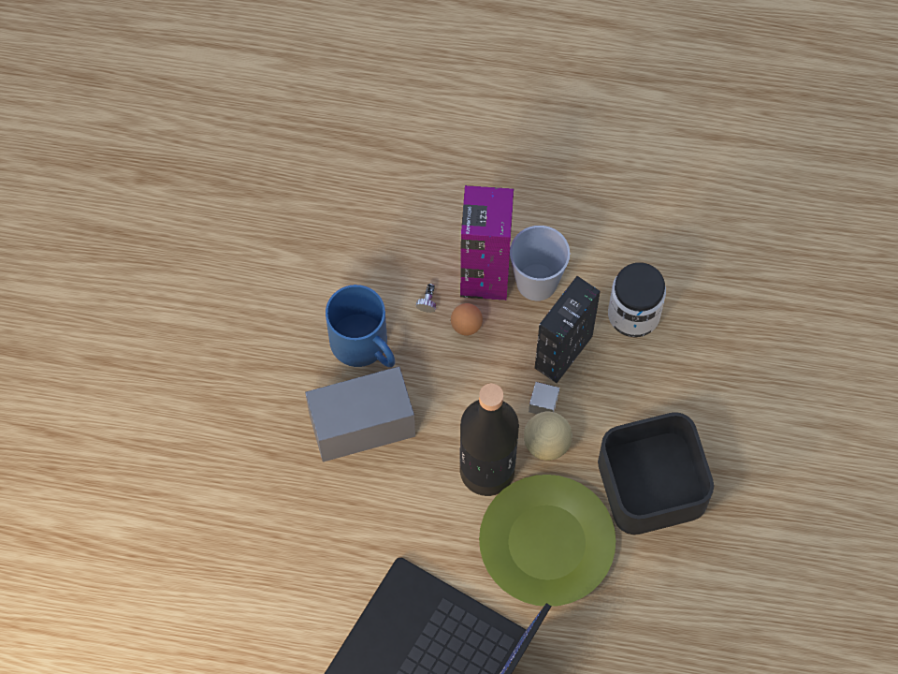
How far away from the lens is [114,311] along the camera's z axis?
9.816ft

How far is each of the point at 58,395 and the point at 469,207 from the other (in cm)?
64.0

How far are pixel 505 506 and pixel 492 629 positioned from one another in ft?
0.562

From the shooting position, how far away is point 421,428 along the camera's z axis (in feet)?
9.603

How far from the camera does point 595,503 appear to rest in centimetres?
287.2

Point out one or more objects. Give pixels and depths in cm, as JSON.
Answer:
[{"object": "box", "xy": [361, 414], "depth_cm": 283.8}, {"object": "jar", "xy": [637, 300], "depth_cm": 288.1}]

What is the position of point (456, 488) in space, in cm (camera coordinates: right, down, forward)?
(1.0, 20.7, 289.5)

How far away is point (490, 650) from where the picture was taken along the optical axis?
2.799 meters

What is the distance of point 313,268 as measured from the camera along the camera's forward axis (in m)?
3.016

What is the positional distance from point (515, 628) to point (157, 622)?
47.9 centimetres

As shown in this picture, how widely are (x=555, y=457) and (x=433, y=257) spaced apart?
35.6 cm

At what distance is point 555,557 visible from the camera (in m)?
2.855

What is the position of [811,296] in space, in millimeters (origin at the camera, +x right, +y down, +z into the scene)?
(515, -58, 3000)

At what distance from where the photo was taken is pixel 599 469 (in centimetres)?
290.4

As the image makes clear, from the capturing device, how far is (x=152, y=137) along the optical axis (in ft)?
10.148
